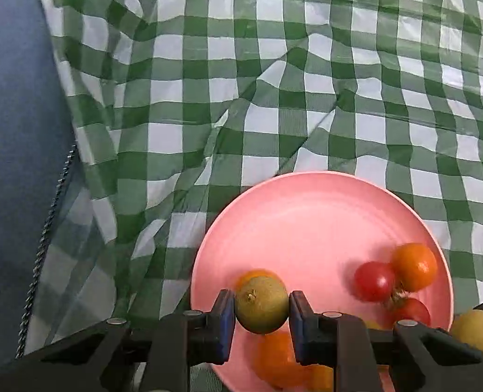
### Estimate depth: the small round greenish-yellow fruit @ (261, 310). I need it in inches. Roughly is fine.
5 in

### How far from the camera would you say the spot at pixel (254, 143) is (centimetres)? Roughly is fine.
32 cm

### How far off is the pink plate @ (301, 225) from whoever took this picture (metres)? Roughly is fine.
0.27 m

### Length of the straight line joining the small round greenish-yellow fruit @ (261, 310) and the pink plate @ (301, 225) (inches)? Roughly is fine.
6 in

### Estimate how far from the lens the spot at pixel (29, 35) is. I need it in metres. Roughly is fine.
0.22 m

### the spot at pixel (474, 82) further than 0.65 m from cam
No

